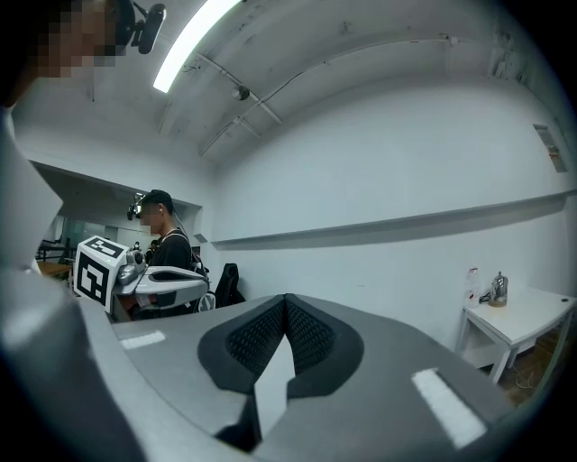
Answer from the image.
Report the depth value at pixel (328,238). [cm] Roughly 124.6 cm.
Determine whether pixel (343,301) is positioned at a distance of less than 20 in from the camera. no
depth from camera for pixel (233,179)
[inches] Close to 83.5 in.
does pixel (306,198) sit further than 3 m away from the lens no
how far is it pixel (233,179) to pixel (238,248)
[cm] They're about 115.1 cm apart.
